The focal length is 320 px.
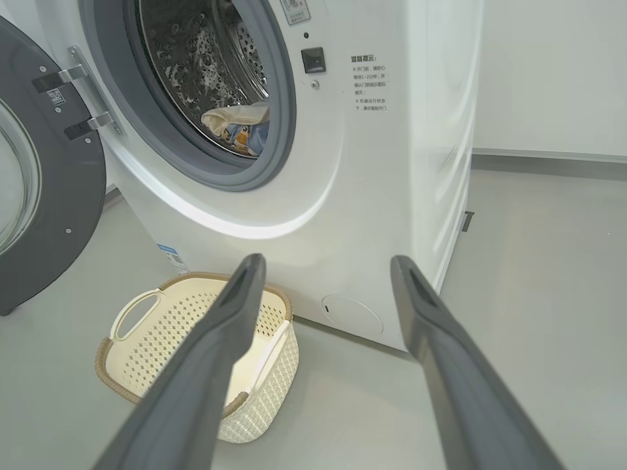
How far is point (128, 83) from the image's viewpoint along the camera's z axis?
444 millimetres

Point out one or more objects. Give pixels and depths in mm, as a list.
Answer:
- washing machine door (86, 216): 491 mm

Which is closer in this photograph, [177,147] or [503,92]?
[177,147]

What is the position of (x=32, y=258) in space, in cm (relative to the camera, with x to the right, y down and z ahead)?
(-40.7, 3.5, 45.4)

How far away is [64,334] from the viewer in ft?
2.561

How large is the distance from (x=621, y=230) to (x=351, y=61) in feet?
2.377

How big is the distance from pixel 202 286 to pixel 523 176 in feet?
2.745

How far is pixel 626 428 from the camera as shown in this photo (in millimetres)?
387

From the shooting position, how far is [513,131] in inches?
30.33

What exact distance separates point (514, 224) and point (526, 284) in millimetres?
178

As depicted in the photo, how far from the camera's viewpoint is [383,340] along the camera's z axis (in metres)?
0.507

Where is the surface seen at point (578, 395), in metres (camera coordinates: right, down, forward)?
(0.363, 0.220, 0.430)

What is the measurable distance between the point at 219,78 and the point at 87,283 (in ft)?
2.342

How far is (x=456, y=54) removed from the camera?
373 millimetres

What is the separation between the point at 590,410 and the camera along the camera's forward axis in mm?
413

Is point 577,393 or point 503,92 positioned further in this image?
point 503,92

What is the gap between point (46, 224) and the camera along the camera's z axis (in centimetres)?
45.2

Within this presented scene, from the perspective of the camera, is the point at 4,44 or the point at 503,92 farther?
the point at 503,92
